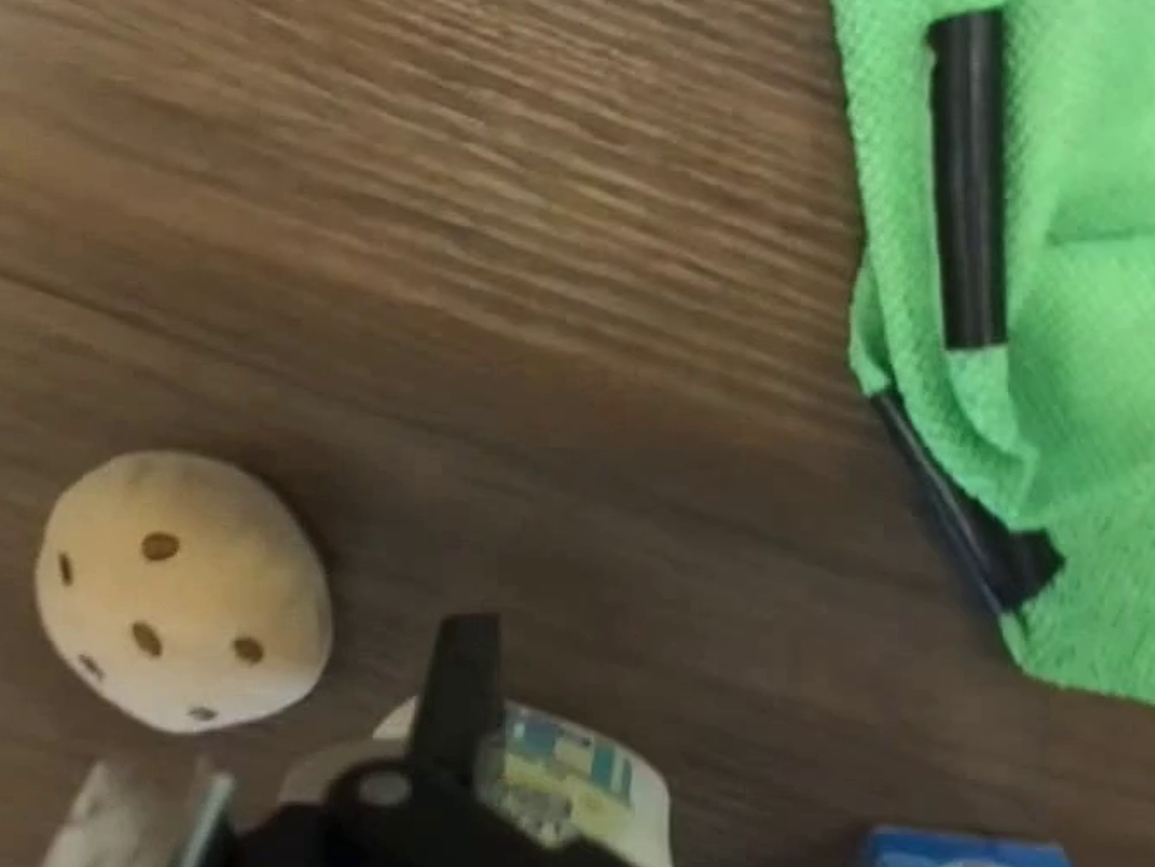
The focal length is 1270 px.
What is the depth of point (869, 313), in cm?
21.0
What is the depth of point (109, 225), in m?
0.212
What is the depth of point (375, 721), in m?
0.247
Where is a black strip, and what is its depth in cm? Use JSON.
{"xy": [969, 35], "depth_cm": 18.8}
